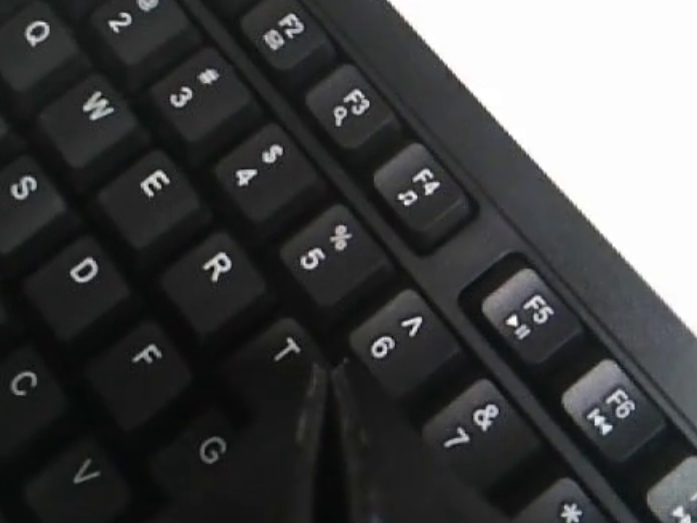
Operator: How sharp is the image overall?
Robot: Slightly soft and grainy
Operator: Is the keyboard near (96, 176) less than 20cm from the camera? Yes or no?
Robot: Yes.
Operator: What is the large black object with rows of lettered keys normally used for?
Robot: It is used for typing text and commands into a computer.
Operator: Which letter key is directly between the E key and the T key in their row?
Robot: R
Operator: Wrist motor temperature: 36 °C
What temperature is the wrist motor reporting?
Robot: The wrist motor is reporting 36 °C.
